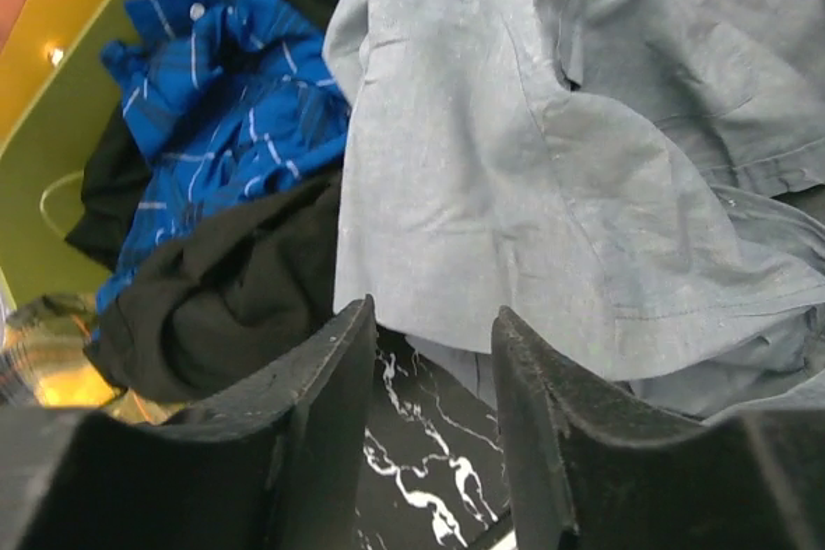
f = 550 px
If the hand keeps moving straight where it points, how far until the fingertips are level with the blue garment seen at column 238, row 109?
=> 289 millimeters.
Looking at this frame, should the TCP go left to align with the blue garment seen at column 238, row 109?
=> Yep.
